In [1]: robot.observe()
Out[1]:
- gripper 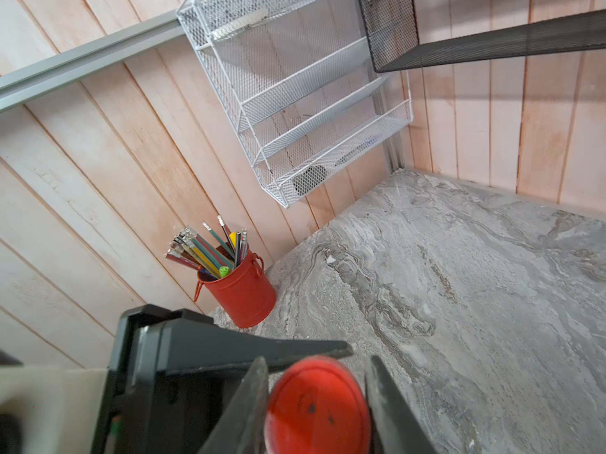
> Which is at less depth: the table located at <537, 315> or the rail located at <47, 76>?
the table
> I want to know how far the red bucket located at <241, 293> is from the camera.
roughly 465 mm
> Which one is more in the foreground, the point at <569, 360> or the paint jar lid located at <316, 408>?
the paint jar lid located at <316, 408>
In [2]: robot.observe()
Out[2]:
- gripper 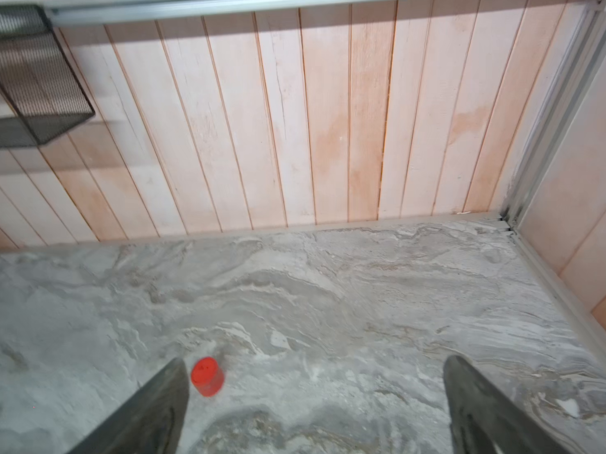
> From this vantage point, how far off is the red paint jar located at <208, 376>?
roughly 358 mm
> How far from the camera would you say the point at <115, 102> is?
roughly 466 mm
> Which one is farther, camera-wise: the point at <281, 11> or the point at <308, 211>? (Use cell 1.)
the point at <308, 211>
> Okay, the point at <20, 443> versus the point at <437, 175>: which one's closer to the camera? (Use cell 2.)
the point at <20, 443>
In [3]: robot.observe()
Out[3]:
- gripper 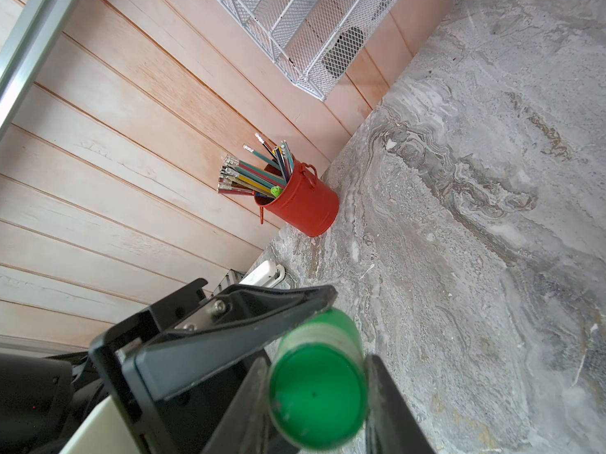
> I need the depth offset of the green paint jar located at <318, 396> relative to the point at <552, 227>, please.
roughly -172 mm
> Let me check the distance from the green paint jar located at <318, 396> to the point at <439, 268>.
roughly 283 mm
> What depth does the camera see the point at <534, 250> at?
roughly 256 mm
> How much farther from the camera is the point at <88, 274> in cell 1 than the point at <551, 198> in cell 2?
76 mm
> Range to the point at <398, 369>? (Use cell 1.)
roughly 347 mm
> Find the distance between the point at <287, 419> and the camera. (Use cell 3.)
roughly 82 mm
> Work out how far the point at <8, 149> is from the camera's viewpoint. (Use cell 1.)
roughly 420 mm
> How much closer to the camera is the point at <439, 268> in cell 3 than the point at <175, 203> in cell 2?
261 mm
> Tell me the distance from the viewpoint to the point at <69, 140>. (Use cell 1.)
roughly 446 mm
